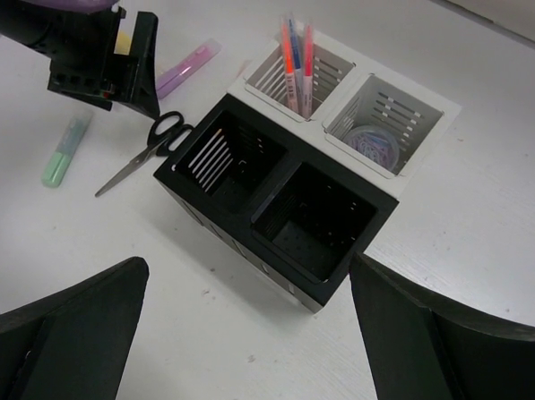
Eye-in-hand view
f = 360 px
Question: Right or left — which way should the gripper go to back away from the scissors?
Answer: Right

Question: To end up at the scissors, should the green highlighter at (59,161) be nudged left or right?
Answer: Right

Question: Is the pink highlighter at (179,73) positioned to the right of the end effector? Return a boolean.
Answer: False

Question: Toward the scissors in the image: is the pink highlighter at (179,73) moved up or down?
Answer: Down

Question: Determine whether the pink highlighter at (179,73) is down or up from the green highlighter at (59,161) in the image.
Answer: Up

